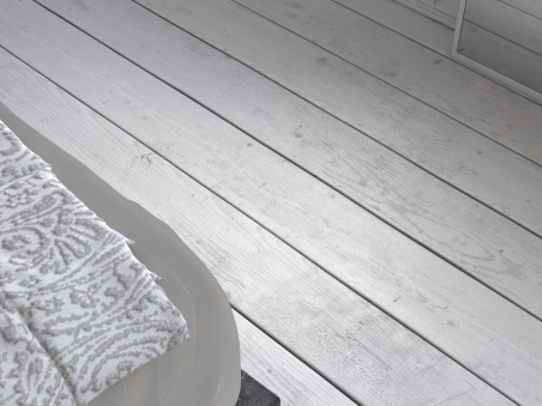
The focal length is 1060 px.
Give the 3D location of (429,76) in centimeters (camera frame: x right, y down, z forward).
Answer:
(35, -28, 233)

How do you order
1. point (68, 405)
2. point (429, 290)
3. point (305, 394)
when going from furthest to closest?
1. point (429, 290)
2. point (305, 394)
3. point (68, 405)

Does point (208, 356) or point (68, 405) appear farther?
point (208, 356)

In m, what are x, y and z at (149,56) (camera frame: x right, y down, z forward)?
(-0.27, -0.33, 2.38)

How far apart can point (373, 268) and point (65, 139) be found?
701 millimetres

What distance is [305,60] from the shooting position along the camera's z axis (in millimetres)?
2375

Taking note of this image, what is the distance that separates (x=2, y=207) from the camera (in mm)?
1109

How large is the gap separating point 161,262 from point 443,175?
1042 mm

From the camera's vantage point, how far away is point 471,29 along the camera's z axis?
7.61 feet

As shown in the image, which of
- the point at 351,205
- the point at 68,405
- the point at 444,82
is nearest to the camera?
the point at 68,405

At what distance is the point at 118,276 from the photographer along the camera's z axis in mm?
1069

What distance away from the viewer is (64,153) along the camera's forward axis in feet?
4.29

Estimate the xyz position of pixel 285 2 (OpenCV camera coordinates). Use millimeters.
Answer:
(36, -487, 2561)

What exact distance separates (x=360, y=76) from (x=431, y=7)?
1.05 feet

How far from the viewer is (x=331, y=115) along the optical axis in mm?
2229

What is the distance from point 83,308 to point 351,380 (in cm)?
75

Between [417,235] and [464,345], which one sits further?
[417,235]

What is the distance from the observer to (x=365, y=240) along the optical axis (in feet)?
6.37

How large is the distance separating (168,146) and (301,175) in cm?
28

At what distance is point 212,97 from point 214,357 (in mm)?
1169

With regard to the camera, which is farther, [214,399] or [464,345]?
[464,345]

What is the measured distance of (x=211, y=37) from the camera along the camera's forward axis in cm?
245

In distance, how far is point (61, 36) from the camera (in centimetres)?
245
